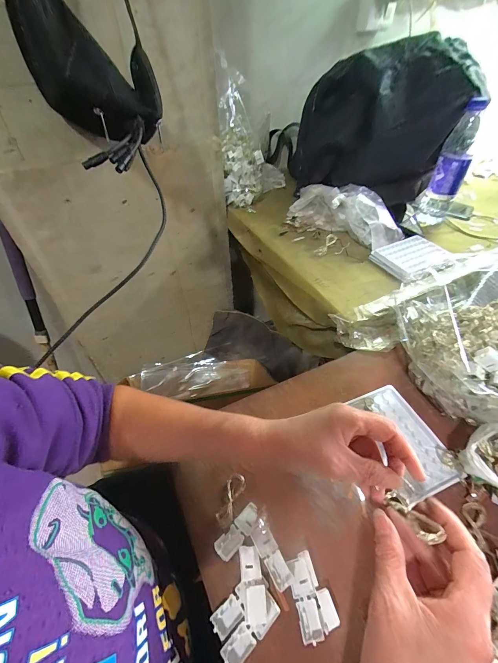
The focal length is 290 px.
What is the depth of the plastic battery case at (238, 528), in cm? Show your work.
Edges: (256, 507), (217, 554)
True span ≈ 6.2 cm
Span in pixels = √((256 - 217)² + (554 - 507)²) = 61 px
Distance = focal length × true span / span in pixels = 290 × 6.2 / 61 = 29.5 cm
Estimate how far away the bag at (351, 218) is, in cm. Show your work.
Edges: (294, 201), (404, 237)
True span ≈ 25.0 cm
Span in pixels = √((404 - 294)² + (237 - 201)²) = 116 px
Distance = focal length × true span / span in pixels = 290 × 25.0 / 116 = 62.5 cm
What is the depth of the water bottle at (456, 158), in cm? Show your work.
Edges: (482, 96), (429, 219)
True span ≈ 29.3 cm
Span in pixels = √((482 - 429)² + (219 - 96)²) = 134 px
Distance = focal length × true span / span in pixels = 290 × 29.3 / 134 = 63.4 cm
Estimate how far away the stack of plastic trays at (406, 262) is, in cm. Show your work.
Edges: (369, 256), (453, 260)
True span ≈ 16.8 cm
Span in pixels = √((453 - 369)² + (260 - 256)²) = 84 px
Distance = focal length × true span / span in pixels = 290 × 16.8 / 84 = 58.0 cm
